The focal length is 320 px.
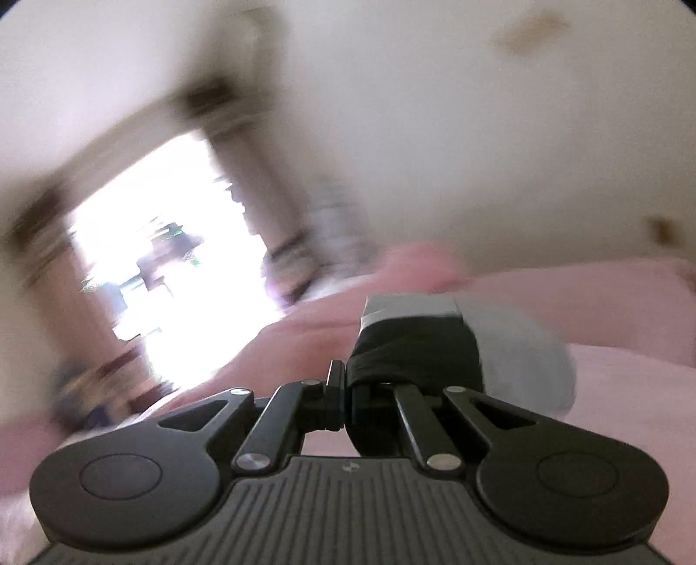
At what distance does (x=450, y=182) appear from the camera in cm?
128.9

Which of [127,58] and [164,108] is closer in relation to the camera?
[127,58]

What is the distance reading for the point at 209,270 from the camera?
290.9 centimetres

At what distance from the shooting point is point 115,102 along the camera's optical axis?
1.846 meters

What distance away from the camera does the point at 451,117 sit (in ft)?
3.464

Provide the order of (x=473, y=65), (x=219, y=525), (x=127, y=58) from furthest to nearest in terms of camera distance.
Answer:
(x=127, y=58)
(x=473, y=65)
(x=219, y=525)

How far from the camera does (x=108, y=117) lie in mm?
1935

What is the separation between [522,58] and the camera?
662mm

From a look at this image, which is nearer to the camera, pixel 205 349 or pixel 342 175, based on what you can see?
pixel 342 175

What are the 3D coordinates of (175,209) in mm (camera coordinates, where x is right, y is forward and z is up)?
(-1664, 2705, 785)

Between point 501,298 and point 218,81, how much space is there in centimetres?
306.2

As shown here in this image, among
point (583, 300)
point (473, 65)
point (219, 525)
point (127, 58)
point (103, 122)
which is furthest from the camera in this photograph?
point (103, 122)

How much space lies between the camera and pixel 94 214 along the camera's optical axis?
7.251ft

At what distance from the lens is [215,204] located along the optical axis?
2.778 meters

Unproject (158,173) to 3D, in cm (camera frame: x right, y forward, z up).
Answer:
(-171.8, 239.0, 105.4)

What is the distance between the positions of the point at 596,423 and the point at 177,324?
3.303 metres

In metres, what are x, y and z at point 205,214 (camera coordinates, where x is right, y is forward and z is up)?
(-1.376, 2.796, 0.730)

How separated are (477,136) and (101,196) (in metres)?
2.910

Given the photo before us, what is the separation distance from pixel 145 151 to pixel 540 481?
121.66 inches

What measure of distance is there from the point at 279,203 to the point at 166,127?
1.328m

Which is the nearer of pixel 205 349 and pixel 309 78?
pixel 309 78

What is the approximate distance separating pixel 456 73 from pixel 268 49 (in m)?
1.495

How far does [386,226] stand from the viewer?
1.961m
